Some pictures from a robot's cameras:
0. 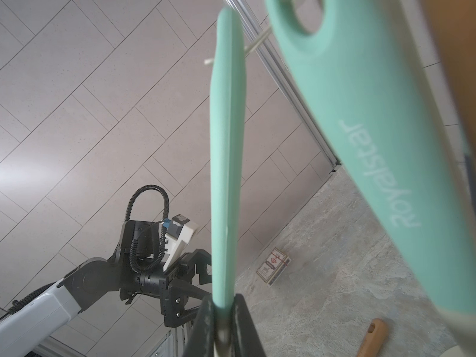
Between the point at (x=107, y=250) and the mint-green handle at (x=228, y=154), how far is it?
about 69.9 cm
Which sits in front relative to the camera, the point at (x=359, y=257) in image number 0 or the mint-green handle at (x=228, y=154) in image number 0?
the mint-green handle at (x=228, y=154) in image number 0
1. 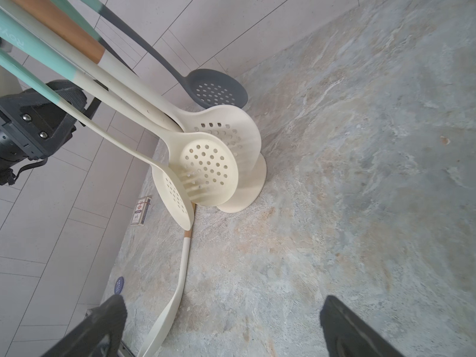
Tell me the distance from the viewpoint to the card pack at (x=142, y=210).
about 62.8 cm
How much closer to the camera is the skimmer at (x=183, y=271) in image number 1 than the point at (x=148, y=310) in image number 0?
21.2 cm
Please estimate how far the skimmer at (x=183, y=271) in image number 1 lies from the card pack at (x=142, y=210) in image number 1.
about 30.4 cm
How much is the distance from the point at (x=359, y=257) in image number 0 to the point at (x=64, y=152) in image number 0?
about 78.1 cm
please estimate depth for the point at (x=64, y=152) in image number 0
about 52.9 cm
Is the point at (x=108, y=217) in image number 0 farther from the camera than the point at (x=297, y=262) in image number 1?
yes
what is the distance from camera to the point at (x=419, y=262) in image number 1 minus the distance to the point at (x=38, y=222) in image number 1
about -34.6 cm
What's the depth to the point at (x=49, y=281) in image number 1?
about 57.1 cm
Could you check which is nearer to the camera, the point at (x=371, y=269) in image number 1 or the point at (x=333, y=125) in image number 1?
the point at (x=371, y=269) in image number 1
